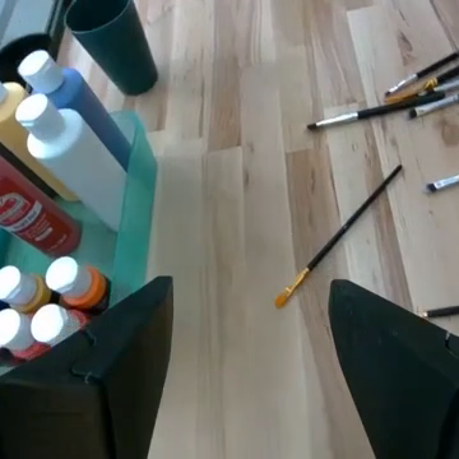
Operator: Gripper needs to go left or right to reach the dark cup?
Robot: left
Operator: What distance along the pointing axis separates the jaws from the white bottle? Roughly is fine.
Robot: approx. 221 mm
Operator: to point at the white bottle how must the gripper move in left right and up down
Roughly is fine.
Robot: left: 124 mm and up: 14 mm
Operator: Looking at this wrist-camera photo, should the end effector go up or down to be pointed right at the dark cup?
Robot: up
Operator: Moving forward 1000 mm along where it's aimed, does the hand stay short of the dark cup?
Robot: no
